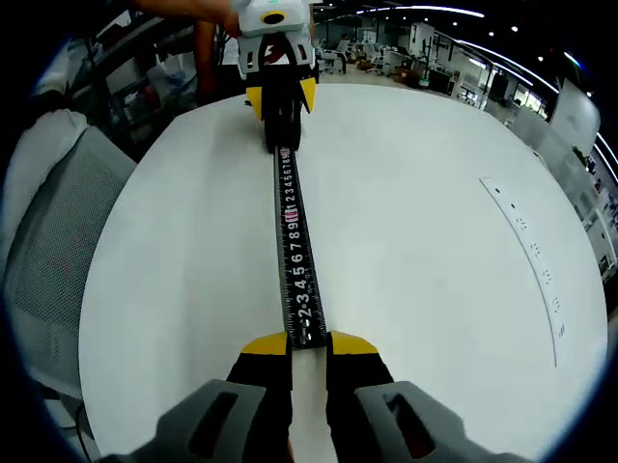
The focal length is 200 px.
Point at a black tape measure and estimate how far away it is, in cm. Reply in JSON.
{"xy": [303, 315], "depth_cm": 11.8}
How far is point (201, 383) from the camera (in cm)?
10.2
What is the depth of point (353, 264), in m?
0.154
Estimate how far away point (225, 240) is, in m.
0.169
